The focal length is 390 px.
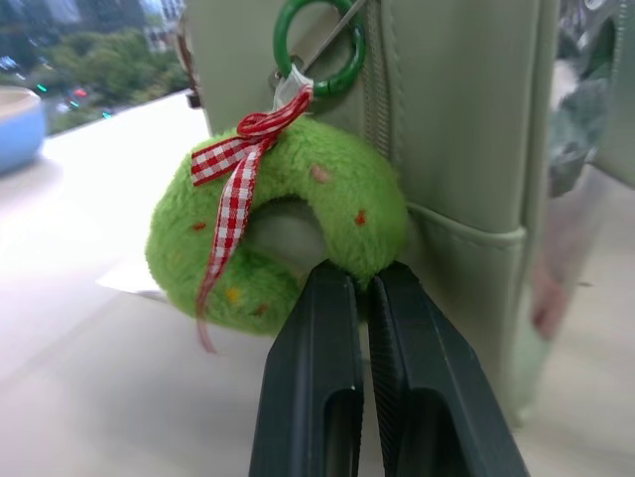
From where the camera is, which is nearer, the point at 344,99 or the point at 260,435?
the point at 260,435

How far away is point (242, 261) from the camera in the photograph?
0.327ft

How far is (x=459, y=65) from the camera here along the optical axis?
0.242 ft

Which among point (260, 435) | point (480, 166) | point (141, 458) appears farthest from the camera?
point (141, 458)

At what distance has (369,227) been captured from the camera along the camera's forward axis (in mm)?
82

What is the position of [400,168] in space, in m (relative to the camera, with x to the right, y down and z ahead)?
(0.020, -0.017, 0.094)

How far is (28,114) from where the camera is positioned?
37.8 cm

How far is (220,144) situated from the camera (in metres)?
0.093

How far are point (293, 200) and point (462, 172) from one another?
39mm

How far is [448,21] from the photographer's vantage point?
7.3cm

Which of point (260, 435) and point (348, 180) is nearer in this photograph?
point (260, 435)

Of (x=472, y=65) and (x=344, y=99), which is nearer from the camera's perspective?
(x=472, y=65)

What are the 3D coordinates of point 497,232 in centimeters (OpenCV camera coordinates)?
(3.7, -0.1, 8.0)

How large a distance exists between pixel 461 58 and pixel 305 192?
4.1 cm

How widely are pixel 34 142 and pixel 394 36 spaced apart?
0.439 meters

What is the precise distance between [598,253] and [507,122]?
153 millimetres

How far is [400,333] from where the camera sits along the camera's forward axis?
68 mm

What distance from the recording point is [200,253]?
0.327ft

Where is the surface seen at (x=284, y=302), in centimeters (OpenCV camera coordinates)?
(-0.8, 1.6, 9.6)

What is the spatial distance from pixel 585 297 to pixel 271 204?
0.471ft

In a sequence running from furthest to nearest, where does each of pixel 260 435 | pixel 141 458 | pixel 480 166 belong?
pixel 141 458 → pixel 480 166 → pixel 260 435

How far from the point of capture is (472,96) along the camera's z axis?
74 mm

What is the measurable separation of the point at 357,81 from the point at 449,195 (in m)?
0.034
